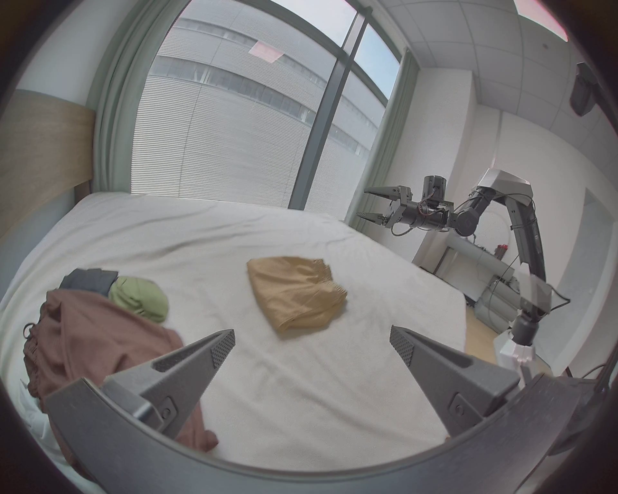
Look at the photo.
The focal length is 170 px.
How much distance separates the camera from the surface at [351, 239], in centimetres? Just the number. 114.2
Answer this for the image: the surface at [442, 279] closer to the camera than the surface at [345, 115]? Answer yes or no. No.
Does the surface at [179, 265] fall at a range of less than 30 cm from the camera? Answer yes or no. No.
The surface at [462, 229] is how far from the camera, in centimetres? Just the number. 28.3
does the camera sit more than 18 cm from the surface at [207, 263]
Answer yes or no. Yes.
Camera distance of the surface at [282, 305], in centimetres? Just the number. 34.6
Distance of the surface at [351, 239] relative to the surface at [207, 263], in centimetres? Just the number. 92.6
